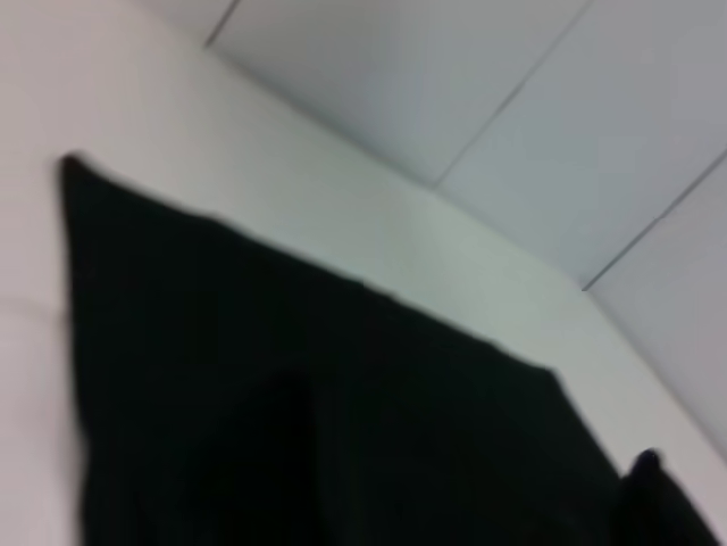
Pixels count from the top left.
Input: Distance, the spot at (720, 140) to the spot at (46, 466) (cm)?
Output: 111 cm
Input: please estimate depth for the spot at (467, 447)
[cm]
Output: 47 cm
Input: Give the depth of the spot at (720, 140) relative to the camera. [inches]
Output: 43 in
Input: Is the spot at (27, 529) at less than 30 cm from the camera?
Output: yes
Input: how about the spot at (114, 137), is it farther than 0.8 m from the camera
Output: no
